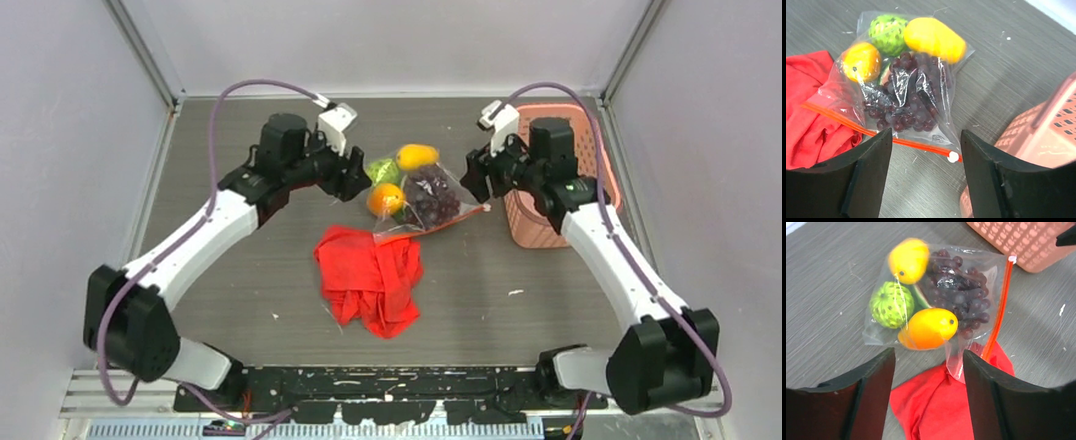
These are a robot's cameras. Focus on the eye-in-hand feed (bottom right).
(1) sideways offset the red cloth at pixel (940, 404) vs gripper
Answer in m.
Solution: right: 0.017
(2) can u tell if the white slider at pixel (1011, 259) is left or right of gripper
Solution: right
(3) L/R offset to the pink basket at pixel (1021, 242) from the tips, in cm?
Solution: right: 18.5
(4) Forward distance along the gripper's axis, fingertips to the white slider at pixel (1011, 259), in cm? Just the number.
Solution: 23.9
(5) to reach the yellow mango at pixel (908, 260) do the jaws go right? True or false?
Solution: false
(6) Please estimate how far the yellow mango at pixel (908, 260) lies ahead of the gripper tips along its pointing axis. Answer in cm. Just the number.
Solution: 17.9
